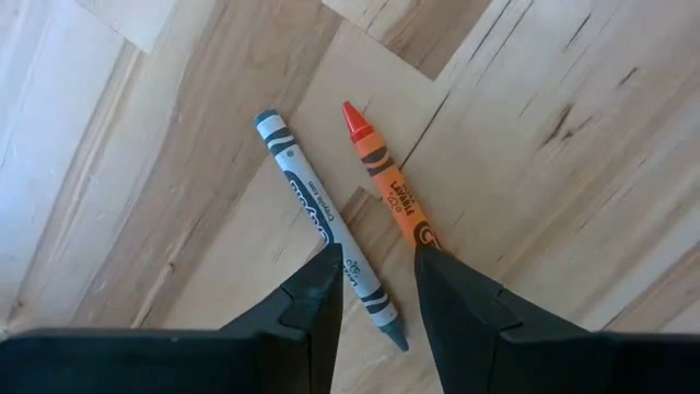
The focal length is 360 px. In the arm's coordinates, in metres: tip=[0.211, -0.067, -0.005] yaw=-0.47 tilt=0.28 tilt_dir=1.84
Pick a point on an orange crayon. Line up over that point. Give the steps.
Orange crayon: at (389, 181)
Spot straight below the gripper: (388, 252)
Offset right in the image ≈ 0.001 m
Offset up in the image ≈ 0.025 m
Image right, in the arm's axes = (cos(yaw), sin(yaw)) = (cos(-0.47), sin(-0.47)) = (0.892, -0.453)
Image up, in the arm's axes = (-sin(yaw), cos(yaw)) = (0.453, 0.892)
Move = offset right × image right + offset up × image up = 0.001 × (0.892, -0.453) + 0.025 × (0.453, 0.892) = (0.012, 0.022) m
Goal = tip + move = (0.211, -0.067) + (0.012, 0.022) = (0.223, -0.045) m
Distance to move = √(0.012² + 0.022²) = 0.025 m
Lined up before the move (within 0.02 m)? 0.025 ≥ 0.02, so no
